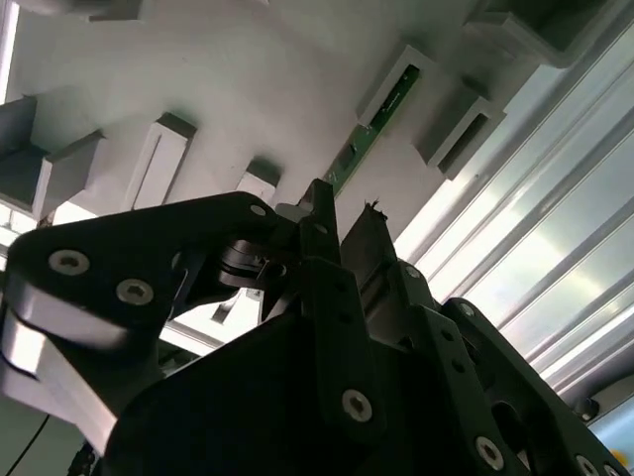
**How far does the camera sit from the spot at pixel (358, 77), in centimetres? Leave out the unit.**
17.6

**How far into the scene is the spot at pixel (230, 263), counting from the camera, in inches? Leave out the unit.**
4.1

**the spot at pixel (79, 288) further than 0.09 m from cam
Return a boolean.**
false

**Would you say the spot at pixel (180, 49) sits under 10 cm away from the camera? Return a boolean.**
false

